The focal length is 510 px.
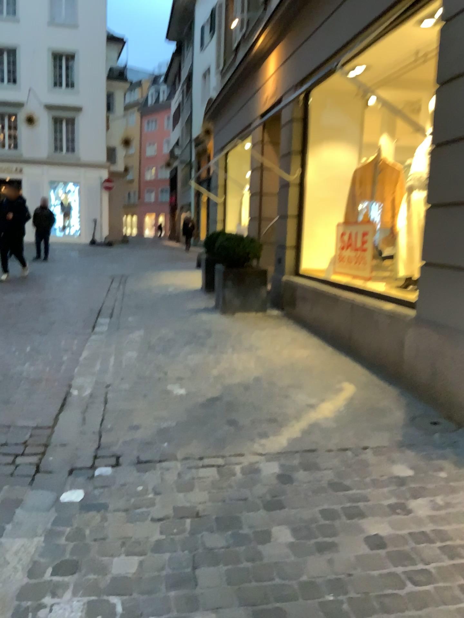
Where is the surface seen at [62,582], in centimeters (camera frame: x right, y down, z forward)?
(-57, 96, 176)

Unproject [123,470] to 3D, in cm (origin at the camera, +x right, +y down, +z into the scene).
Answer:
(-53, 83, 255)

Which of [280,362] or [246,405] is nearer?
[246,405]

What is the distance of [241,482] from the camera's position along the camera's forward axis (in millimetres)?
2447

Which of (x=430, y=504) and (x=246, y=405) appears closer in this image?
(x=430, y=504)

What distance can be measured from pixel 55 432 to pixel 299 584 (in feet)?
5.77

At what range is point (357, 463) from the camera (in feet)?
8.72

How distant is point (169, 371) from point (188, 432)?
47.2 inches

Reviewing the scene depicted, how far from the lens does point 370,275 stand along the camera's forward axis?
477 cm

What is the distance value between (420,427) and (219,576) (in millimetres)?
1810

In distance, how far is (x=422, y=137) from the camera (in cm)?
359

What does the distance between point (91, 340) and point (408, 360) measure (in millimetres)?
2929

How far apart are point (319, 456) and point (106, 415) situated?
1371 millimetres

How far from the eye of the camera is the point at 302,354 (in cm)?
476

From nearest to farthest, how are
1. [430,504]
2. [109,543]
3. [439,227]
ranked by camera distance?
[109,543], [430,504], [439,227]

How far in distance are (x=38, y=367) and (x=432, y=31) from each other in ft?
13.3

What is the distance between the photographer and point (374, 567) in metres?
1.86

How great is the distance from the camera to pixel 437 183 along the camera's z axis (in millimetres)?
3434

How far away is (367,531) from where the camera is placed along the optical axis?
207cm

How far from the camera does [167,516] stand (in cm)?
216

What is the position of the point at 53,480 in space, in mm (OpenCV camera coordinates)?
(-841, 843, 2432)

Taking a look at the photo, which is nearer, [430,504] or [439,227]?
[430,504]

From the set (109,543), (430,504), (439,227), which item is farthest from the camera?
(439,227)
